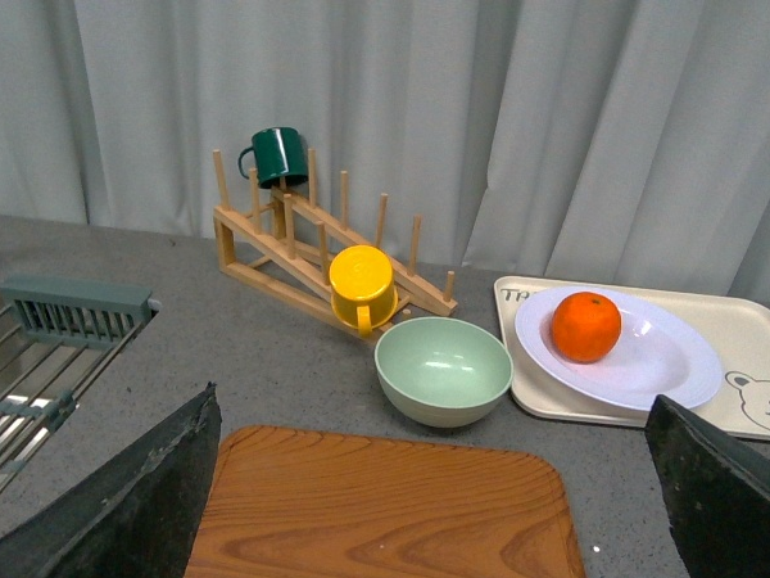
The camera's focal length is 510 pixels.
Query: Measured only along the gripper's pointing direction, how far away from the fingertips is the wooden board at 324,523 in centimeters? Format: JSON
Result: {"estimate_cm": 18.2}
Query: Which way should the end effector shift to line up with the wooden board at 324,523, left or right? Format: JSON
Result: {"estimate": "left"}
